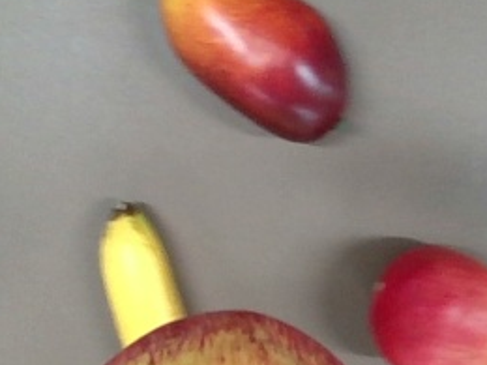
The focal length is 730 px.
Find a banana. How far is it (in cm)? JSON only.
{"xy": [137, 270], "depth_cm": 40.2}
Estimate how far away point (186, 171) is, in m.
0.426
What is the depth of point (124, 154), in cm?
42.3
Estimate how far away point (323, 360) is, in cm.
14.9
